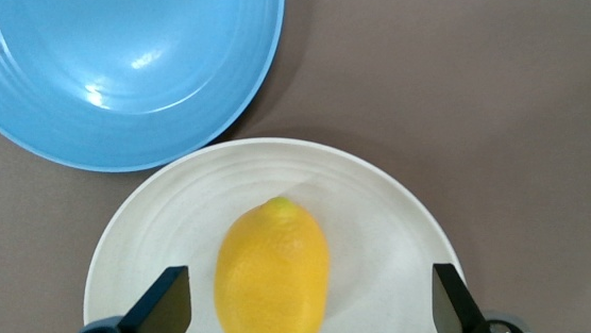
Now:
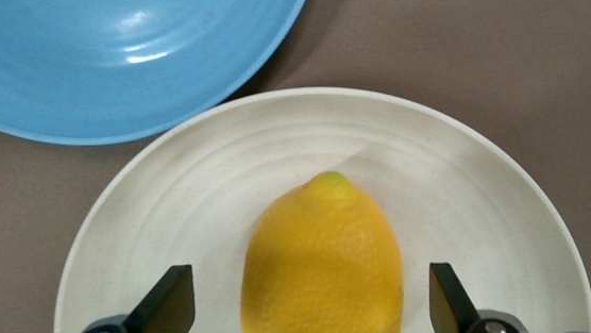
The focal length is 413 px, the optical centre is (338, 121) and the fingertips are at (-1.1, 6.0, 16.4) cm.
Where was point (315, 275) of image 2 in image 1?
[263, 272]
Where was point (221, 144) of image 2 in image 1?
[206, 172]
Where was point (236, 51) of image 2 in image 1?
[218, 107]
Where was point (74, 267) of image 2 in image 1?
[99, 258]
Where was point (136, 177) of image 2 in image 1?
[144, 195]
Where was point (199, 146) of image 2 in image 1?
[190, 173]
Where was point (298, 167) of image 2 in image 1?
[262, 190]
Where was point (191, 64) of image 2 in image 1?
[186, 114]
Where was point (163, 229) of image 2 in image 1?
[163, 232]
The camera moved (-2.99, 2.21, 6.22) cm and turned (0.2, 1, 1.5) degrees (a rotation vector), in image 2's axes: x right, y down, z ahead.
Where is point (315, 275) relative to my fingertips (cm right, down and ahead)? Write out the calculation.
Match in image 1: (263, 272)
Lens distortion: small
Corrected for the turn = (263, 272) rotated by (-0.2, -1, -1.5) degrees = (259, 276)
Parallax in x = 259 - 315 = -56 px
Pixels from centre = 259 - 338 = -79 px
Depth = (focal length * move right - pixels from centre * move ahead) / parallax = (413 * (-2.99) - (-79) * 6.22) / (-56) = (-1234.87 - (-491.38)) / (-56) = -743.49 / (-56) = 13.3 cm
Right of the camera = (x - centre x) * depth / focal length = (315 - 338) * 13.3 / 413 = -0.7 cm
Down from the camera = (y - centre y) * depth / focal length = (275 - 121) * 13.3 / 413 = 5.0 cm
Offset = (right, down, depth) - fingertips = (-0.7, 5.0, 13.3) - (-1.1, 6.0, 16.4) = (0.4, -1.0, -3.1) cm
Between the fingers? maybe
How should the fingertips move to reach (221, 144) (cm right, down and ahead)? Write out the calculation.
Match in image 1: (206, 172)
Lens distortion: small
Corrected for the turn = (206, 172) rotated by (-0.2, -1, -1.5) degrees = (199, 177)
Parallax in y = 177 - 144 = 33 px
Pixels from centre = 177 - 121 = 56 px
Depth = (focal length * move down - pixels from centre * move ahead) / parallax = (413 * 2.21 - 56 * 6.22) / 33 = (912.73 - 348.32) / 33 = 564.41 / 33 = 17.1 cm
Right of the camera = (x - centre x) * depth / focal length = (221 - 338) * 17.1 / 413 = -4.8 cm
Down from the camera = (y - centre y) * depth / focal length = (144 - 121) * 17.1 / 413 = 1.0 cm
Offset = (right, down, depth) - fingertips = (-4.8, 1.0, 17.1) - (-1.1, 6.0, 16.4) = (-3.7, -5.0, 0.7) cm
Between the fingers? no
